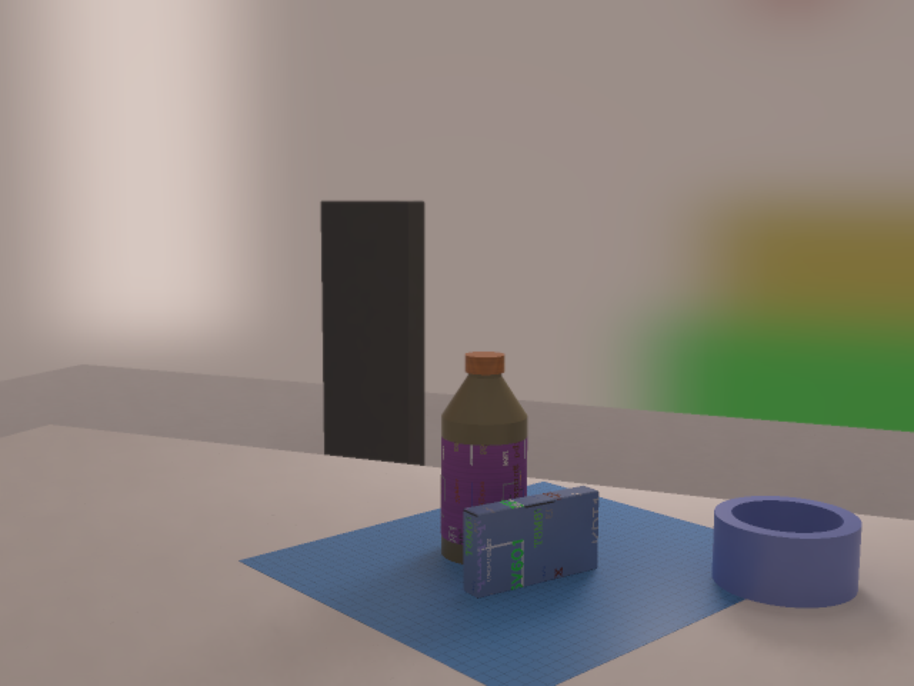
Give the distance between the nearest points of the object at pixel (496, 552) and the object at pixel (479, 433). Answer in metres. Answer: 0.027 meters
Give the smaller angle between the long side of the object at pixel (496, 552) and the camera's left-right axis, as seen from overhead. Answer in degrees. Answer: 33 deg
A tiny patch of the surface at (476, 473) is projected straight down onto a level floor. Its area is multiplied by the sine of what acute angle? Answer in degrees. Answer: 0 deg
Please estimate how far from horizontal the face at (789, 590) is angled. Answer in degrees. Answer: 90 deg
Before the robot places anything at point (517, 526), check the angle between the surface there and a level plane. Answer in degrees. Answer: 90 deg
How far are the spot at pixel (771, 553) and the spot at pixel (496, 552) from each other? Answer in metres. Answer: 0.184 meters
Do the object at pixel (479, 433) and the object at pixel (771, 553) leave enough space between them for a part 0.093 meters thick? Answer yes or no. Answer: yes
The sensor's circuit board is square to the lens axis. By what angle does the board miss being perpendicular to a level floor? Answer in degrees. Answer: 8 deg
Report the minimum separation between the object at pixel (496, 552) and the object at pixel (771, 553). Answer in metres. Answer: 0.082 meters
